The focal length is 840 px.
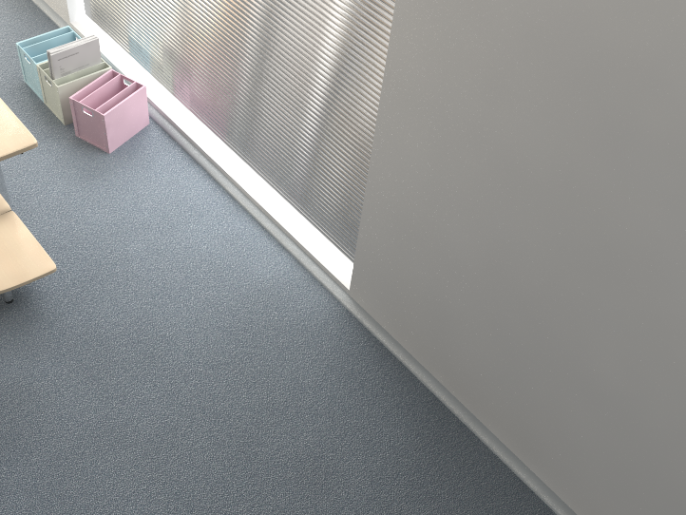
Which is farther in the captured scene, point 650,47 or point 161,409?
point 161,409

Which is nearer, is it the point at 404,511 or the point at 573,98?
the point at 573,98

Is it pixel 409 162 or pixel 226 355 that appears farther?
pixel 226 355

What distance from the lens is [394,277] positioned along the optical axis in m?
2.68

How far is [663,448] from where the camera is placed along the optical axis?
2079mm

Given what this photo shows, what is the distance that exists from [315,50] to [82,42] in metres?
1.24

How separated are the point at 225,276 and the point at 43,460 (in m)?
0.90

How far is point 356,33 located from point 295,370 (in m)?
1.08

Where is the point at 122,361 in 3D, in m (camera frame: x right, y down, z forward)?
(-0.72, 0.34, 2.71)

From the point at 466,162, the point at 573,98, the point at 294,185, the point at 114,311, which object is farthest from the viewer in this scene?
the point at 294,185

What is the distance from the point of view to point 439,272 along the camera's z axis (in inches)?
97.5

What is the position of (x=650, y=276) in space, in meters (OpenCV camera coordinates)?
(0.67, 0.04, 1.88)

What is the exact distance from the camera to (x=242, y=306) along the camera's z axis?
2910 millimetres

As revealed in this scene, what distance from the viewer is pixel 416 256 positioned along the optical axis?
253cm

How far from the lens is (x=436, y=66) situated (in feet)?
6.93

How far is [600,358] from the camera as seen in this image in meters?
2.11

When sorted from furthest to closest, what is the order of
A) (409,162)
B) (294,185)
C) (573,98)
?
1. (294,185)
2. (409,162)
3. (573,98)

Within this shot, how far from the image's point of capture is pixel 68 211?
3137 mm

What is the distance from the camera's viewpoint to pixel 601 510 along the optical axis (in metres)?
2.37

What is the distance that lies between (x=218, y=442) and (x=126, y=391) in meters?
0.34

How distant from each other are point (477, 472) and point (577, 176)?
106cm

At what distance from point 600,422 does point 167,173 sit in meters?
1.92

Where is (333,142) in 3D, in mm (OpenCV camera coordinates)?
(-33, -374, 2744)
